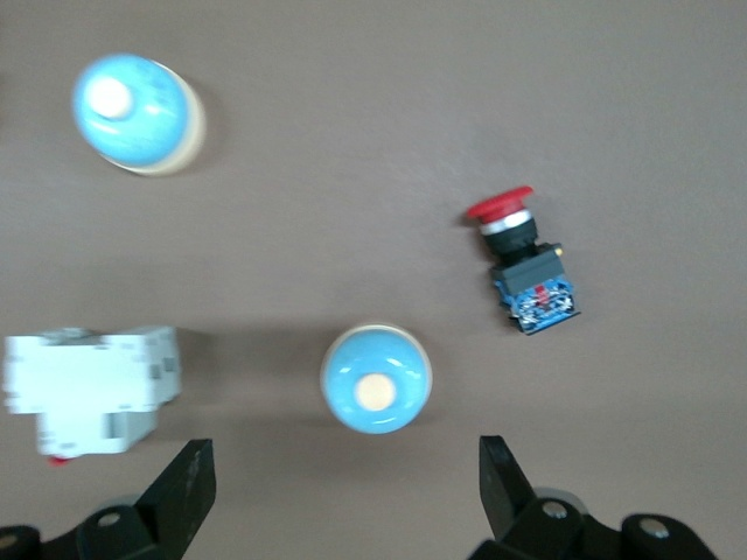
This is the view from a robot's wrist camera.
(1) Seen from the camera, does reaching the red push button at x=525, y=263 from its right put the hand between the white breaker at x=93, y=390 and the red push button at x=525, y=263?
Solution: no
(2) Which side of the white breaker at x=93, y=390, left or right from the camera's view, is nearer to the red push button at x=525, y=263 for a hand to reach in?
Solution: right
